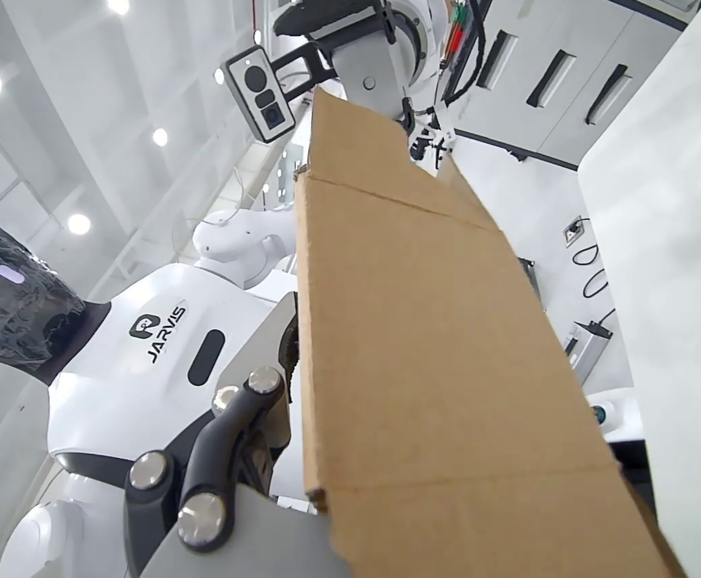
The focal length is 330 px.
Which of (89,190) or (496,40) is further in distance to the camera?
(89,190)

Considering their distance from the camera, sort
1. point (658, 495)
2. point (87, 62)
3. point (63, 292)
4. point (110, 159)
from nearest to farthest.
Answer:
point (658, 495), point (63, 292), point (87, 62), point (110, 159)

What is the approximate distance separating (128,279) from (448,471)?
5486 millimetres

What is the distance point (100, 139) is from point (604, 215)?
513.2 cm

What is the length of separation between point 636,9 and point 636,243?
564 millimetres

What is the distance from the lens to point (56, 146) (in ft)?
11.496

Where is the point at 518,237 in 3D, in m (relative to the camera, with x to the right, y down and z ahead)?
(1.079, -0.329, 2.185)

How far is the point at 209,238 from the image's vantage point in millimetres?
516

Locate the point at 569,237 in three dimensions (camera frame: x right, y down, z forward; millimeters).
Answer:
(1091, -256, 1684)

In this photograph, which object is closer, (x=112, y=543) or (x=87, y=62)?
(x=112, y=543)

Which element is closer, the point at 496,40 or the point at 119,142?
the point at 496,40

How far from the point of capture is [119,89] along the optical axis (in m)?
3.904

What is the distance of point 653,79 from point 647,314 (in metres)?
0.339

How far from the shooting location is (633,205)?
0.429m

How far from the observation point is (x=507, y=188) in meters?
2.564

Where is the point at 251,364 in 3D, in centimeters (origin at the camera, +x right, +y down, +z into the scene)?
(-3.0, 2.3, 9.4)

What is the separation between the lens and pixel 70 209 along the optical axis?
3692mm

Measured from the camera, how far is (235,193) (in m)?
5.946

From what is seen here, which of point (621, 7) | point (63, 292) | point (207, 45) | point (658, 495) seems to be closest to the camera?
point (658, 495)

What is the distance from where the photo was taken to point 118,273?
171.55 inches

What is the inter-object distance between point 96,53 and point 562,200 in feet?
16.486

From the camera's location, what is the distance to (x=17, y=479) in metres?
3.461
